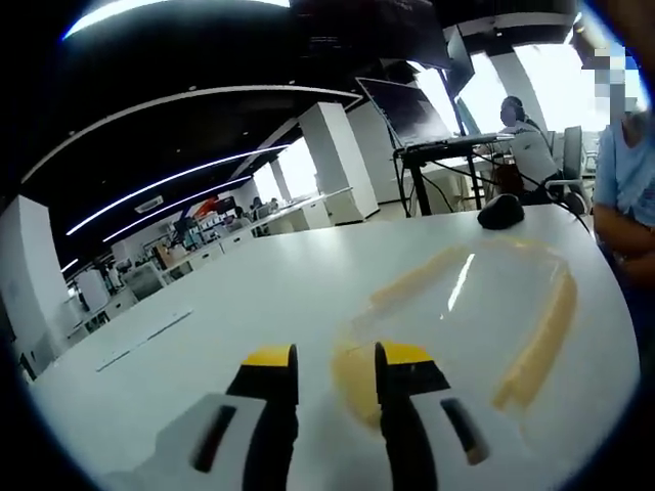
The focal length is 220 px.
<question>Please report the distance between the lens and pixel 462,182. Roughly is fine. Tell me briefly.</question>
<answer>About 236 centimetres from the camera.</answer>
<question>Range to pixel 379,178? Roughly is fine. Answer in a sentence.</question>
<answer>It's 443 centimetres away.</answer>
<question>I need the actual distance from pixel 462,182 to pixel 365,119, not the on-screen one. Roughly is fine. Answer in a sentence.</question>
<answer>The distance is about 274 centimetres.</answer>
